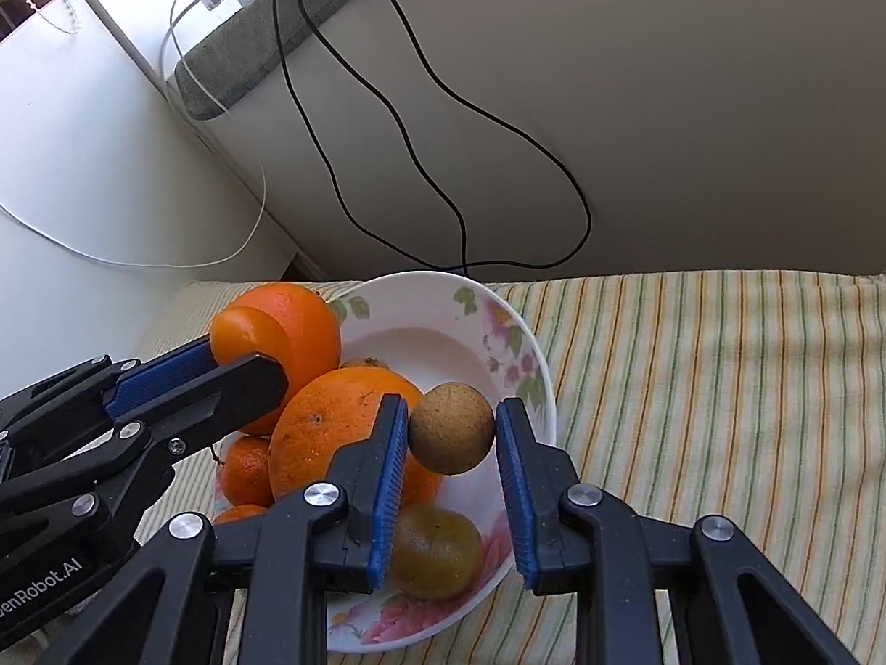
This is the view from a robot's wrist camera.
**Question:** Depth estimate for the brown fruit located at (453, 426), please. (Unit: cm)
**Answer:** 11.2 cm.

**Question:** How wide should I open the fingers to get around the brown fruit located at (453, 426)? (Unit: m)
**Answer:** 0.023 m.

